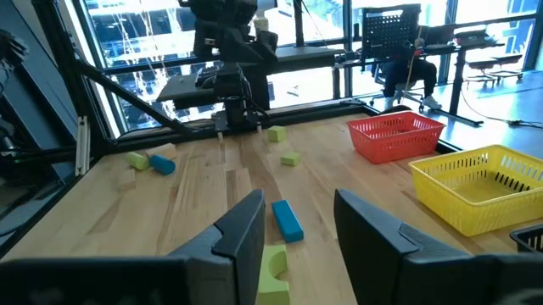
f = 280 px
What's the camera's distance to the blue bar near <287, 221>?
Estimated at 36.1 centimeters.
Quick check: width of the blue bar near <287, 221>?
2.7 centimeters
